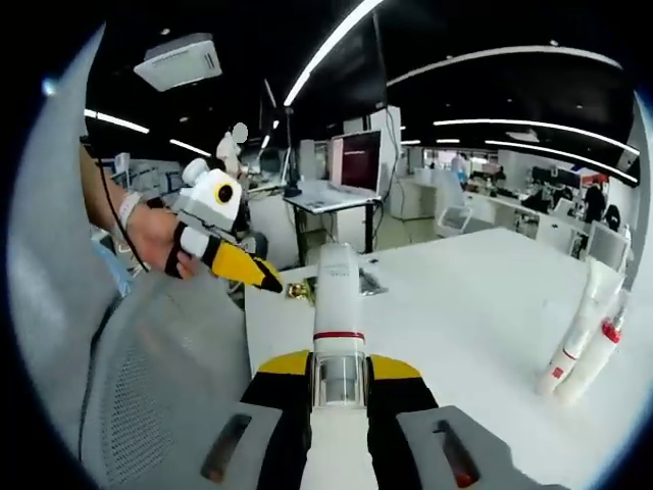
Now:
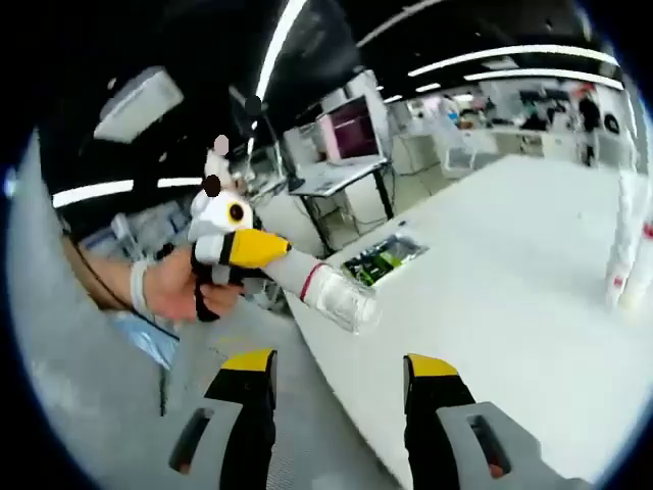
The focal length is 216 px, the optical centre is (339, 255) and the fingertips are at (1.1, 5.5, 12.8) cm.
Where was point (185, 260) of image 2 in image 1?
[171, 226]
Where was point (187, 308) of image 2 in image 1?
[158, 256]
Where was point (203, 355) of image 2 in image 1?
[158, 298]
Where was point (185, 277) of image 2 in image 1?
[168, 237]
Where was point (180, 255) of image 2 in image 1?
[169, 215]
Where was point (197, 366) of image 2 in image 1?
[148, 305]
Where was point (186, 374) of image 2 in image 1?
[135, 306]
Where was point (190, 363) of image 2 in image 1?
[143, 300]
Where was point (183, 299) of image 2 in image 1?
[159, 249]
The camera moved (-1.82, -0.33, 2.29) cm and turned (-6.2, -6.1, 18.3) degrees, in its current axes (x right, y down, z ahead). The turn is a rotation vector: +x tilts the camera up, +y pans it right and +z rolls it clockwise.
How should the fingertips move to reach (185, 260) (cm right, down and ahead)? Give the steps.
Match in image 1: (171, 226)
Lens distortion: too large to triangulate
Depth by eye ≈ 18.9 cm
Right of the camera ≈ -16.6 cm
Down from the camera ≈ 0.5 cm
Offset = (right, down, depth) - fingertips = (-16.6, 0.5, 18.9) - (1.1, 5.5, 12.8) = (-17.7, -5.0, 6.1) cm
If I closed now, would that point be between the fingertips? no
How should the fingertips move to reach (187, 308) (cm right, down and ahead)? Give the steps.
Match in image 1: (158, 256)
Lens distortion: too large to triangulate
Depth by eye ≈ 20.5 cm
Right of the camera ≈ -18.1 cm
Down from the camera ≈ 6.3 cm
Offset = (right, down, depth) - fingertips = (-18.1, 6.3, 20.5) - (1.1, 5.5, 12.8) = (-19.2, 0.8, 7.7) cm
If I closed now, would that point be between the fingertips? no
